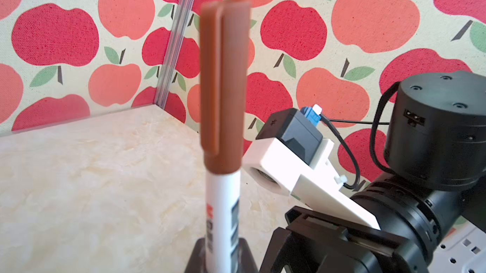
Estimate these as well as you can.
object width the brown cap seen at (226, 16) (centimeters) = 1.1
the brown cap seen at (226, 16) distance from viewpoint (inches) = 2.0
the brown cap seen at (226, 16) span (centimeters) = 3.9
